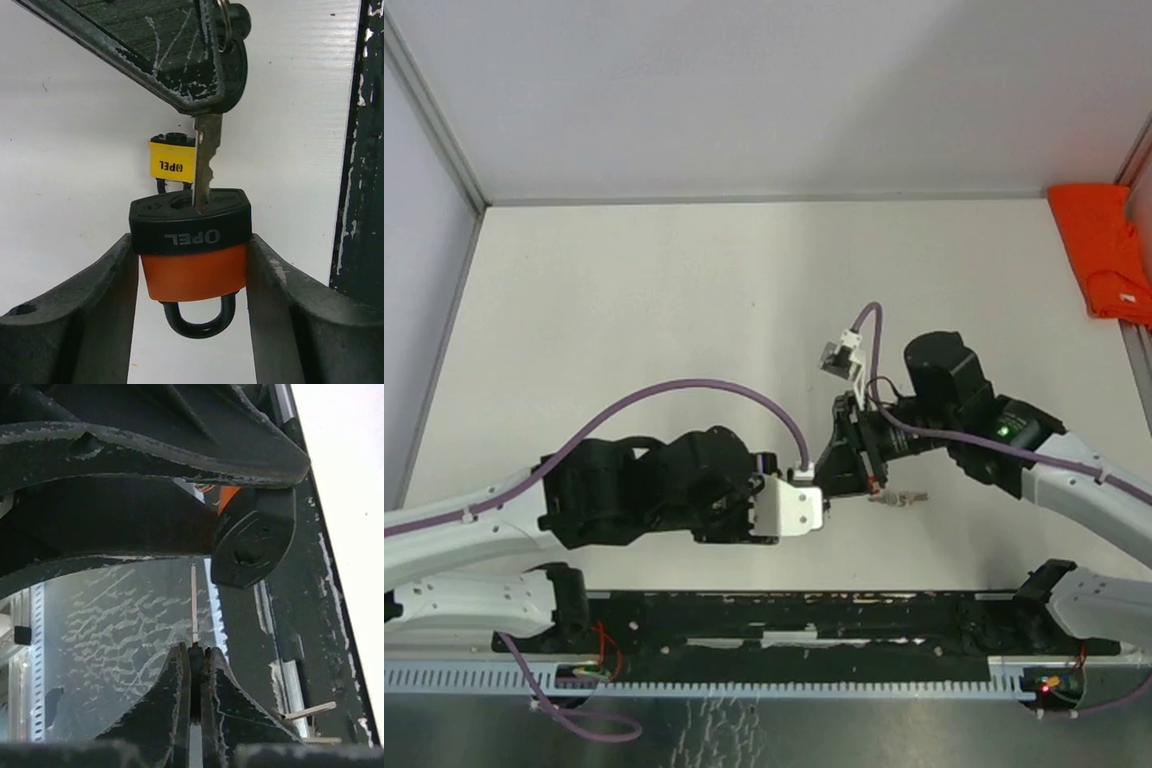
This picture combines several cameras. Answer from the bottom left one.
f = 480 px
### Is distance camera to the thin blade at column 193, row 601 smaller than 100 cm? Reply YES or NO.
YES

### which is nearer, the spot at pixel column 179, row 596 or the spot at pixel column 290, row 527
the spot at pixel column 290, row 527

### Which one is more in the foreground, the spot at pixel column 128, row 558 or the spot at pixel column 263, row 450?
the spot at pixel column 263, row 450

### Which one is less deep in the scene, the spot at pixel column 209, row 384 or the spot at pixel column 52, row 384?
the spot at pixel column 52, row 384

### Distance from camera to the spot at pixel column 130, row 461: does it exceed 30 cm? Reply YES or NO.
NO

### Measure the thin blade at column 193, row 601 to the spot at pixel column 263, row 450, straight line.
30.3 cm

